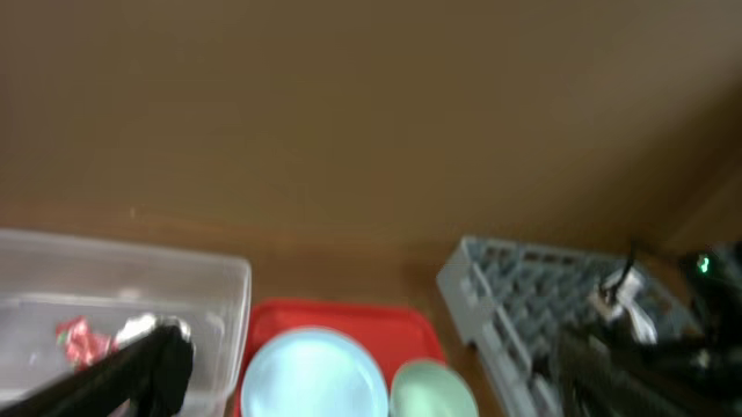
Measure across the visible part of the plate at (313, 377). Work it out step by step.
Real size: about 17.4 cm
Opposite edges: (247, 372), (380, 372)
Apparent size = 380 - 247 = 133 px
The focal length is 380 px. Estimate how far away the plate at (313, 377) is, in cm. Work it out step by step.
Depth = focal length * real size / apparent size = 380 * 17.4 / 133 = 49.7 cm
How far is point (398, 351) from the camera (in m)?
0.576
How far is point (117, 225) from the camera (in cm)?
60.4
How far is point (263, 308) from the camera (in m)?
0.552
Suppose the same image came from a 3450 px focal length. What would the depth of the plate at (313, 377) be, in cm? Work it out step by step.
Depth = focal length * real size / apparent size = 3450 * 17.4 / 133 = 451.4 cm
